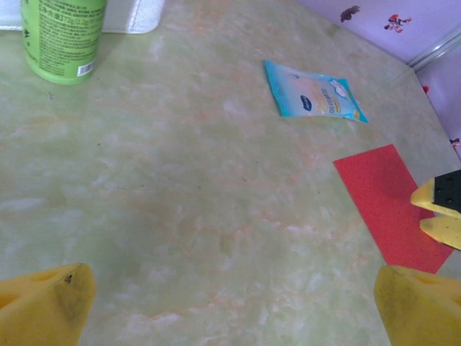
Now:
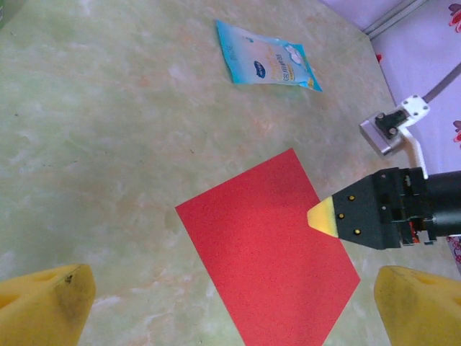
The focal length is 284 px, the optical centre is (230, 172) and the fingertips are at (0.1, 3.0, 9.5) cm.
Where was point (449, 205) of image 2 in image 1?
out of view
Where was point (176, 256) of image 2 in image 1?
[230, 280]
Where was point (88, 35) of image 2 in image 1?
[156, 77]
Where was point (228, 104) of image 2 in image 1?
[277, 135]
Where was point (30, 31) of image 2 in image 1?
[112, 76]
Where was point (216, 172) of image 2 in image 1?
[267, 200]
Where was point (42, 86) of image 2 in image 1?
[119, 120]
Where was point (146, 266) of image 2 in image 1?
[202, 287]
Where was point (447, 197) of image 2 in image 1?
out of view
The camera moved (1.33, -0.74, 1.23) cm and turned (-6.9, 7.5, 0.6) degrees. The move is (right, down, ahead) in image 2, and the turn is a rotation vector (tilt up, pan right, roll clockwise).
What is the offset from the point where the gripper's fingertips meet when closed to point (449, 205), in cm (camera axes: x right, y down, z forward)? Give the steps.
Match in image 1: out of view, so can't triangulate
Depth by eye: about 23.0 cm
Right of the camera: about 18.0 cm
Down from the camera: about 2.6 cm
From the fingertips = (right, down, depth) - fingertips = (18.0, 2.6, 23.0) - (0.1, 3.0, 9.5) = (17.9, -0.4, 13.5) cm
Between the fingers? no
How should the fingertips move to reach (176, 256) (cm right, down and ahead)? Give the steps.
Match in image 1: (230, 280)
Lens distortion: small
Corrected for the turn = (230, 280) rotated by (6.9, -7.5, -0.6) degrees = (194, 243)
Parallax in x = 194 - 176 = 18 px
Pixels from centre = 194 - 230 = -36 px
Depth = (focal length * move right - pixels from centre * move ahead) / parallax = (284 * 1.33 - (-36) * 1.23) / 18 = (377.72 - (-44.28)) / 18 = 422 / 18 = 23.4 cm
Right of the camera = (x - centre x) * depth / focal length = (176 - 230) * 23.4 / 284 = -4.4 cm
Down from the camera = (y - centre y) * depth / focal length = (256 - 172) * 23.4 / 284 = 6.9 cm
From the fingertips = (right, down, depth) - fingertips = (-4.4, 6.9, 23.4) - (0.1, 3.0, 9.5) = (-4.5, 3.9, 13.9) cm
Between the fingers? no
